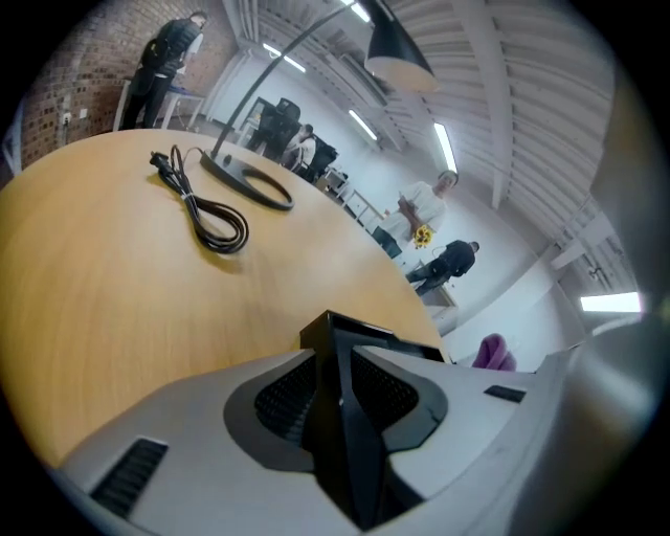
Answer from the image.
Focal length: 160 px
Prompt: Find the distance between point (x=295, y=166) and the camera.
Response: About 1.792 m from the camera.

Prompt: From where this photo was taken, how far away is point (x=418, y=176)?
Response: Around 3.289 m.

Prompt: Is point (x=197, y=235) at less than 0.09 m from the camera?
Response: No.

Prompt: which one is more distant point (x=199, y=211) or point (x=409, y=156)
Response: Point (x=409, y=156) is deeper.

